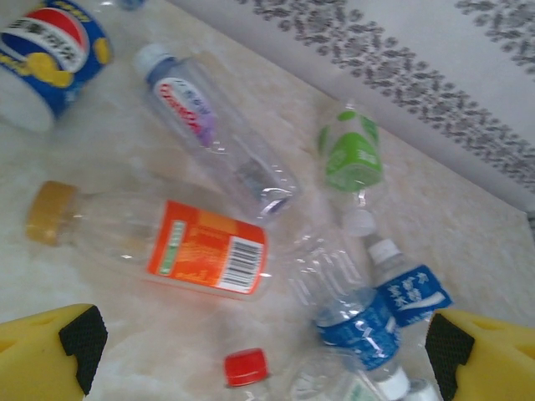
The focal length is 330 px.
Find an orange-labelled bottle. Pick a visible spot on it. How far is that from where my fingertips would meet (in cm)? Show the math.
Where the fingertips would meet: pixel (264, 323), depth ~ 9.4 cm
Orange-labelled bottle: pixel (205, 248), depth ~ 21.5 cm
Ahead = object depth - fingertip depth = 21.5 - 9.4 = 12.1 cm
Right of the fingertips ~ -3.8 cm
Down from the fingertips ~ -0.5 cm
Distance = sqrt(ahead**2 + right**2 + down**2) = sqrt(12.1**2 + (-3.8)**2 + (-0.5)**2) = 12.7 cm
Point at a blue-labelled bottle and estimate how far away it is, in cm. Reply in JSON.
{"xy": [368, 322], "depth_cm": 26.6}
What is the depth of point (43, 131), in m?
0.229
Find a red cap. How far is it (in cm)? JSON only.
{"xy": [247, 366], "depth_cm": 22.1}
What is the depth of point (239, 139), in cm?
28.4
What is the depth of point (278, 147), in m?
0.375
